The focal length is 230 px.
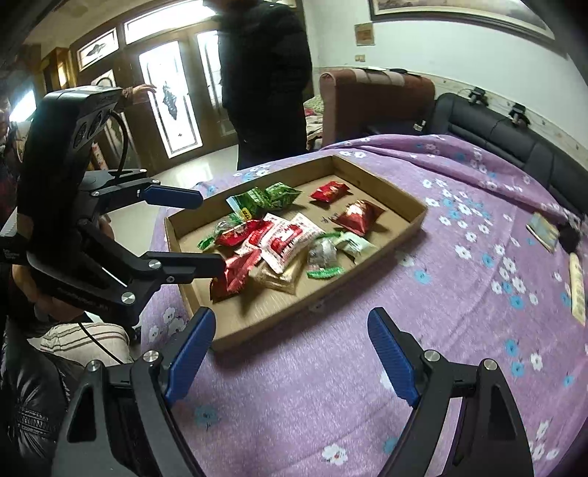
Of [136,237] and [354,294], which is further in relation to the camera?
[136,237]

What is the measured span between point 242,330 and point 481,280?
27.7 cm

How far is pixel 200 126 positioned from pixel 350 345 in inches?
124.88

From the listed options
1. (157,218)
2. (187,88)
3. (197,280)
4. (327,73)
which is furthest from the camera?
(187,88)

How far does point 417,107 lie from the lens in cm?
127.2

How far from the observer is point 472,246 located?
241 mm

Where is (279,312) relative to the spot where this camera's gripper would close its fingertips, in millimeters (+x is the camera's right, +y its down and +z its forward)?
(-10, 16, 51)

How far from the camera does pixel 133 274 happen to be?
98 mm

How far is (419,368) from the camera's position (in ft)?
0.21

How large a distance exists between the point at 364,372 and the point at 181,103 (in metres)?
3.21

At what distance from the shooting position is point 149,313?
222mm

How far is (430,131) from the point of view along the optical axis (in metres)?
1.22

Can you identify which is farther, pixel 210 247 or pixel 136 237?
pixel 136 237

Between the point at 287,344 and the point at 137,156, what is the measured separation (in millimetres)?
3300

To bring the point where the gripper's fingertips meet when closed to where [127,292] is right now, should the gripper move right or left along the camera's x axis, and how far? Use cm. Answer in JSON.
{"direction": "left", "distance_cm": 7.9}

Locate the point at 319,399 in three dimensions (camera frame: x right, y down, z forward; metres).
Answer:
(0.023, 0.124, 0.154)

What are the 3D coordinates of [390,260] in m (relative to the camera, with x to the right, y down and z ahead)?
(0.117, 0.015, 0.249)

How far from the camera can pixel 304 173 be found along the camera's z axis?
0.37 meters

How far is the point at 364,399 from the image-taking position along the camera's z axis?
0.490 ft

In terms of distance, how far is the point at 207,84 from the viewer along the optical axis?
220.3 centimetres

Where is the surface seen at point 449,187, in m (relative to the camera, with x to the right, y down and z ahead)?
(0.302, -0.117, 0.345)

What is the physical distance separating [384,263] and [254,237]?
6.20 inches

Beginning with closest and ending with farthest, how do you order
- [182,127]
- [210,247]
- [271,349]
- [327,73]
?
[271,349] → [210,247] → [327,73] → [182,127]

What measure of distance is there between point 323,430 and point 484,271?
259 mm

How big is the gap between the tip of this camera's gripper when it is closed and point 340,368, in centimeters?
9.0

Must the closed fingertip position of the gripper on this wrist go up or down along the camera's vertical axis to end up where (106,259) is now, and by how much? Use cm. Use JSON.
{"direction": "up", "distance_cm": 3.0}

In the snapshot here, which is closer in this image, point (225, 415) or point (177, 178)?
point (225, 415)
